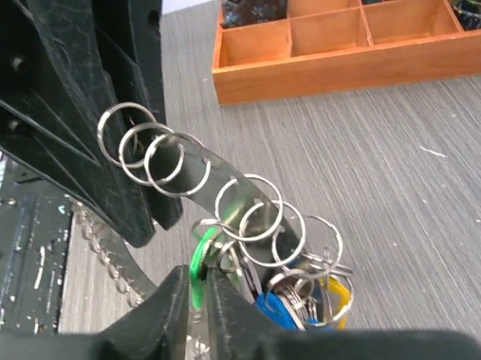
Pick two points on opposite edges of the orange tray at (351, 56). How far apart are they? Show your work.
Physical size ≈ 25.8 cm
Edge pixels: (214, 57), (462, 27)
Size in pixels = √((462 - 214)² + (57 - 27)²) = 250 px
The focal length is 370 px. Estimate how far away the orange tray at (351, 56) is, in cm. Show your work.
Depth = focal length × physical size / size in pixels = 370 × 25.8 / 250 = 38.2 cm
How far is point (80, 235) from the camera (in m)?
0.39
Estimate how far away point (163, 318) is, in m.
0.09
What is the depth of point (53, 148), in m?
0.16
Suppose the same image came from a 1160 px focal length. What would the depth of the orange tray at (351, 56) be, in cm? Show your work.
Depth = focal length × physical size / size in pixels = 1160 × 25.8 / 250 = 119.7 cm
